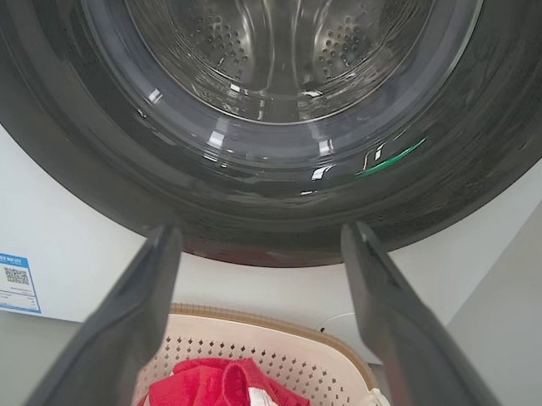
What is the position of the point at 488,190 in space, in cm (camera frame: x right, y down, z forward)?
(18.8, -1.0, 34.4)

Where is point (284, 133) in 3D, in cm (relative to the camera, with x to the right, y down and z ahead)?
(1.3, -6.7, 38.8)

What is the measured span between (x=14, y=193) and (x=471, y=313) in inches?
29.84

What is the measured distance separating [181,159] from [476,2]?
275 millimetres

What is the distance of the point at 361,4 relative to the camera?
0.321 m

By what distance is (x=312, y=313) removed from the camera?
20.06 inches

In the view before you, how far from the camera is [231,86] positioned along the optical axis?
1.223 ft

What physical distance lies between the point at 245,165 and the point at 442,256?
0.729 feet

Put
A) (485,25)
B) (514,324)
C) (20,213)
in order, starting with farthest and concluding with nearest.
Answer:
(514,324) > (20,213) > (485,25)

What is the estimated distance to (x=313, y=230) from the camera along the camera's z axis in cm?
39.6

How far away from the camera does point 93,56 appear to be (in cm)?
31.7

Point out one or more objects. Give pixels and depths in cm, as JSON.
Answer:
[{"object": "blue sticker", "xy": [5, 279], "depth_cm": 48.7}]

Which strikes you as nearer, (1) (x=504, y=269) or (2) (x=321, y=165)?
(2) (x=321, y=165)

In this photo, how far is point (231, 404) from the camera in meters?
0.399

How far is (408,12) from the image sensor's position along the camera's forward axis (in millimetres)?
314

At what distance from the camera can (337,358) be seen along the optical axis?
1.523 ft

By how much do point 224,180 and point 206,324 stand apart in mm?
184

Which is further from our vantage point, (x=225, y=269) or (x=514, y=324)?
(x=514, y=324)
